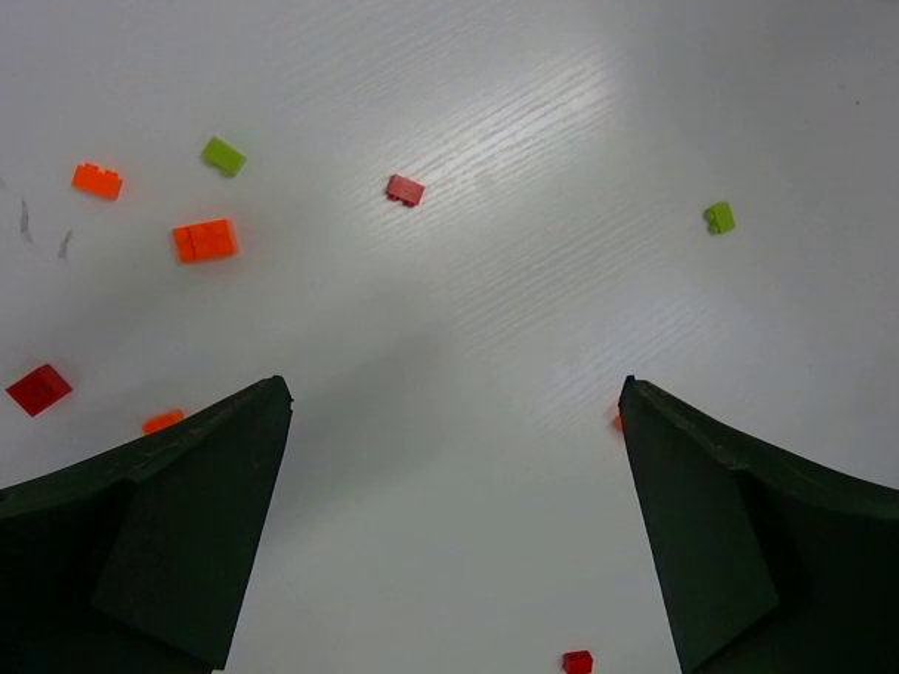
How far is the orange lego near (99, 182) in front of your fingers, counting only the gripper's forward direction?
Roughly 12.2 cm.
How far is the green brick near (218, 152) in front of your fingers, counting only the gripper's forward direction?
Roughly 14.0 cm.
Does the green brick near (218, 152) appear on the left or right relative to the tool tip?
Should be left.
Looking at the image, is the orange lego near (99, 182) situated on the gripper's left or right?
That's left.
